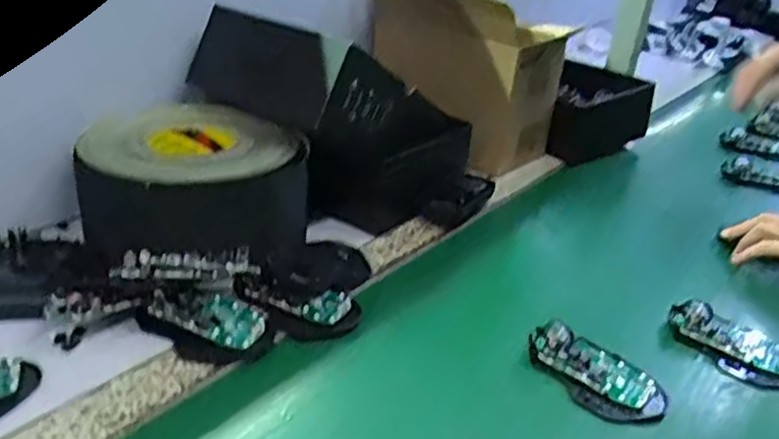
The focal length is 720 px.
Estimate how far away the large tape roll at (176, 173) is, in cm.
70.5
